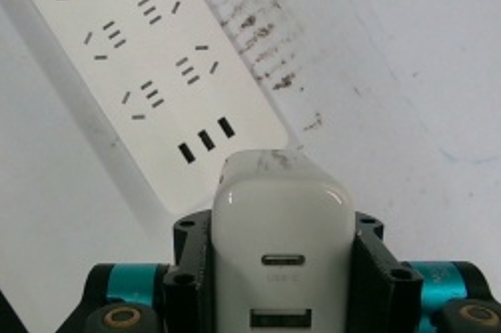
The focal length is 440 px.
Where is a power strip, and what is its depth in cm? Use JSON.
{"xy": [148, 48], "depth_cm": 25.7}
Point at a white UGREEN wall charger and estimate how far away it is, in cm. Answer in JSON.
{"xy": [284, 218], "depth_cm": 9.0}
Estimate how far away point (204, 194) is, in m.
0.261
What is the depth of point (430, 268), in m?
0.088
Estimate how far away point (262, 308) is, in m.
0.096
